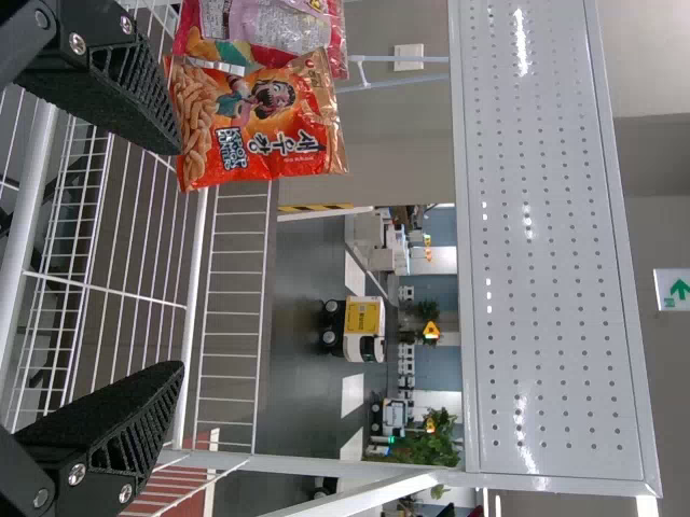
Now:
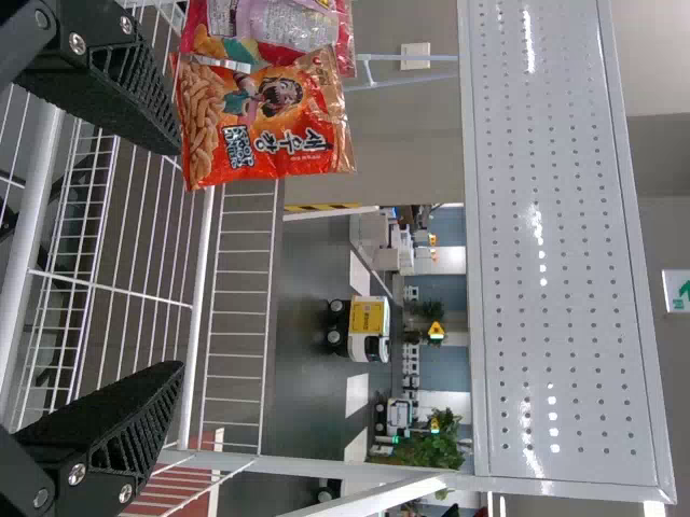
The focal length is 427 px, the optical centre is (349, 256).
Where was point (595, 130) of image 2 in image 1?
[583, 132]
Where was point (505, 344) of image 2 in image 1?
[495, 344]
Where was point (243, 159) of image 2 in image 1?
[236, 161]
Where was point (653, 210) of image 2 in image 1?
[645, 210]
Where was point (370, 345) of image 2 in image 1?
[365, 345]
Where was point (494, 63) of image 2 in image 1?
[484, 65]
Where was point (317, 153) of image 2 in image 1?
[310, 154]
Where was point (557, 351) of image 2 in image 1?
[546, 350]
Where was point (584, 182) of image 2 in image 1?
[573, 183]
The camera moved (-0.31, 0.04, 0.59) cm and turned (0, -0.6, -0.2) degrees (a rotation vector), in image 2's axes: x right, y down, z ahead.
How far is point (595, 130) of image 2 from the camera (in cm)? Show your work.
Same point in image 1: (583, 132)
Lens distortion: small
Without the rotation = (583, 132) rotated by (0, 0.6, 0.2) degrees = (589, 132)
Parallax in x = 589 - 595 = -6 px, too small to triangulate
Depth ≈ 51.1 cm
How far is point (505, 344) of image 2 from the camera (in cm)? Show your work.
Same point in image 1: (495, 344)
Lens distortion: small
Without the rotation = (495, 344) rotated by (0, 0.6, 0.2) degrees = (500, 345)
Parallax in x = 500 - 505 = -5 px, too small to triangulate
Depth ≈ 47.0 cm
